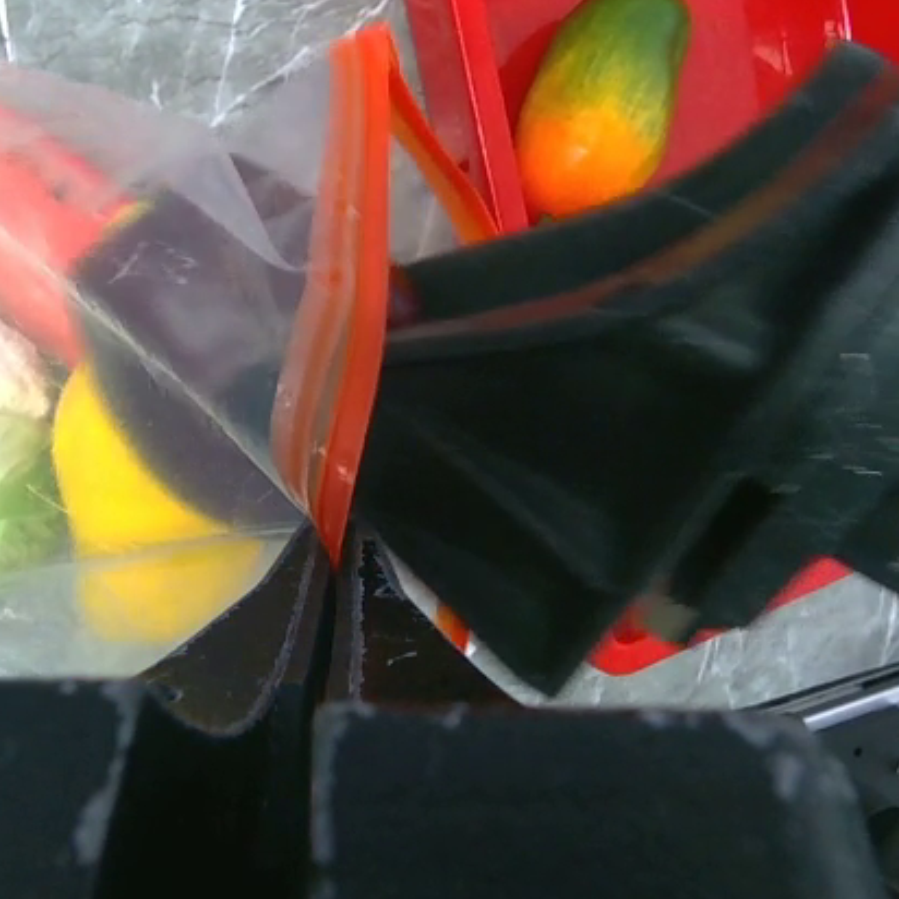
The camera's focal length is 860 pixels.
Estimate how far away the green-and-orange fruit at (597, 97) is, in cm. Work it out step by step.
Real size ≈ 6.1 cm
Opposite edges: (534, 82), (674, 117)
Size in the image = √((674 - 534)² + (117 - 82)²) = 144 px
Depth = focal length × real size / size in the image = 860 × 6.1 / 144 = 36.4 cm
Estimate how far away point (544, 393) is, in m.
0.129
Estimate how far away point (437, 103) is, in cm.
36.3
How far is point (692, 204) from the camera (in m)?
0.121
